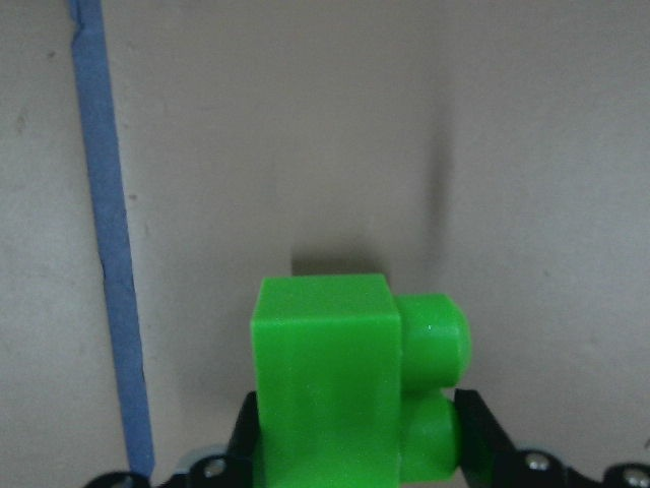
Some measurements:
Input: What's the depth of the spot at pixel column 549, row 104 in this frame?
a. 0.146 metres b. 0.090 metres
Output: a
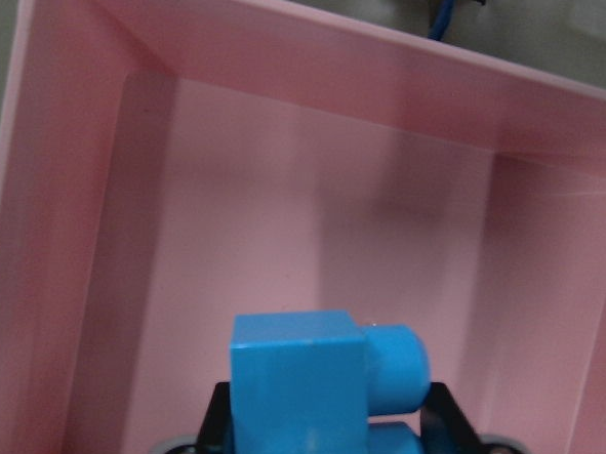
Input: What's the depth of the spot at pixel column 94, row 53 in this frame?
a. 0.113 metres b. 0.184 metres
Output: b
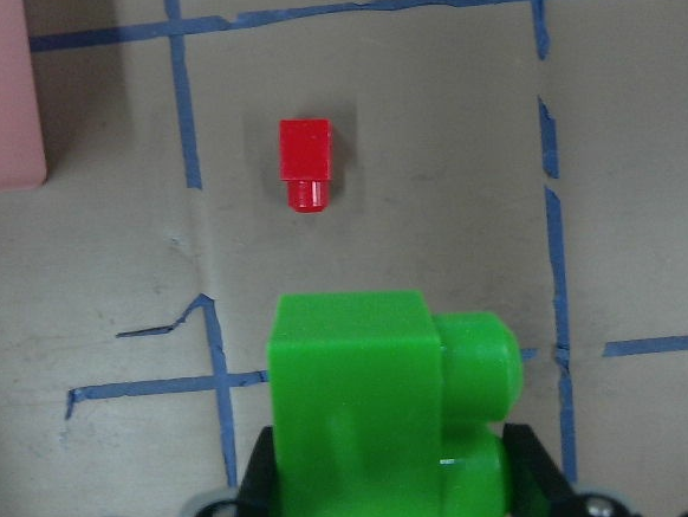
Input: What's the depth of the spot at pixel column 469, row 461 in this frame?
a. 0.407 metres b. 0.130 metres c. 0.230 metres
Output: b
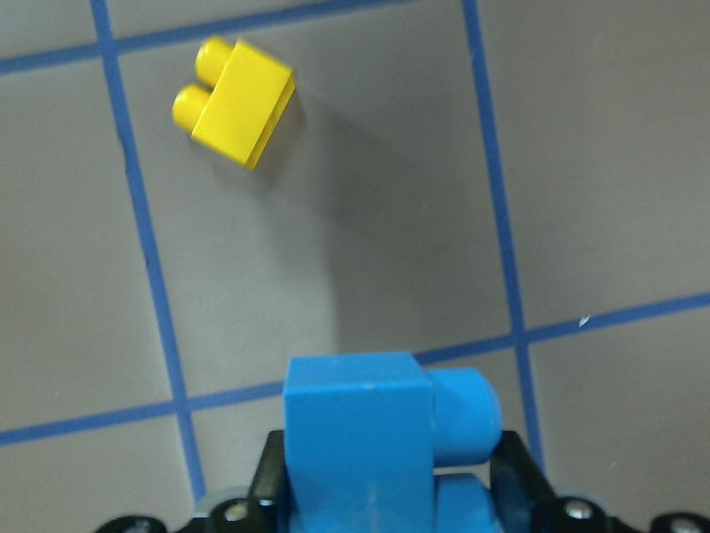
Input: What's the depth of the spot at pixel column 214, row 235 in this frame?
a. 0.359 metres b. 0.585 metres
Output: a
